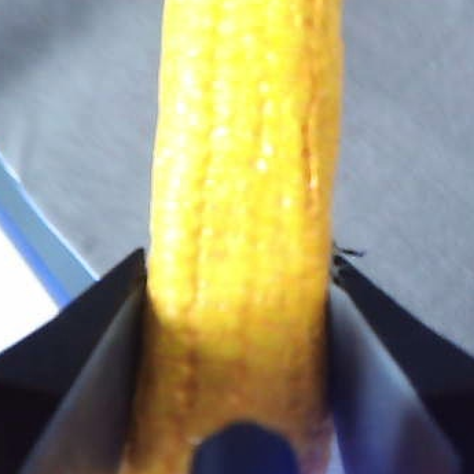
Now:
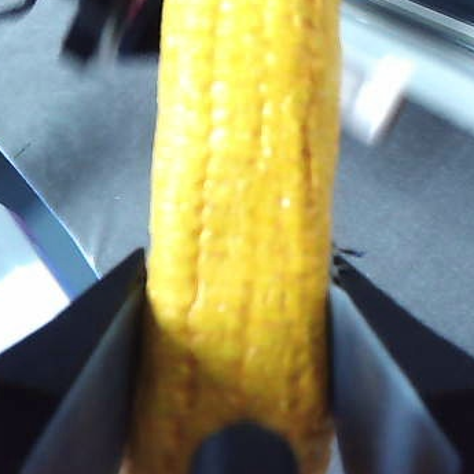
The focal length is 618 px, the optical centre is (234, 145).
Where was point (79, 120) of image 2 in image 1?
out of view
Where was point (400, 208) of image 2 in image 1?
[379, 114]
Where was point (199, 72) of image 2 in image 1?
moved
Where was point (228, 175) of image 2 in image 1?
moved
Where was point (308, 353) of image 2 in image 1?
moved
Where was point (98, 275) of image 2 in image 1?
[22, 191]
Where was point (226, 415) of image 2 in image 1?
moved
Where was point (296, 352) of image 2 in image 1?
moved
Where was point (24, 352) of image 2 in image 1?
on the gripper
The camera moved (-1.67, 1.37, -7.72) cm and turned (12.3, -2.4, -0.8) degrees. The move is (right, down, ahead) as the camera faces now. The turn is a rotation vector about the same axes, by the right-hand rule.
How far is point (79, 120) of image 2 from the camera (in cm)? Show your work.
Match in image 1: out of view, so can't triangulate
Estimated depth: about 53.9 cm
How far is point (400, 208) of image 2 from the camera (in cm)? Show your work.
Match in image 1: (379, 114)
Lens distortion: small
Corrected for the turn = (379, 114) rotated by (-12.3, 2.4, 0.8) degrees = (408, 250)
Disparity in y = 250 - 208 = 42 px
Pixels from centre = 250 - 145 = 105 px
Depth = (focal length * move down - pixels from centre * move ahead) / disparity = (618 * 1.37 - 105 * (-7.72)) / 42 = (846.66 - (-810.6)) / 42 = 1657.26 / 42 = 39.5 cm
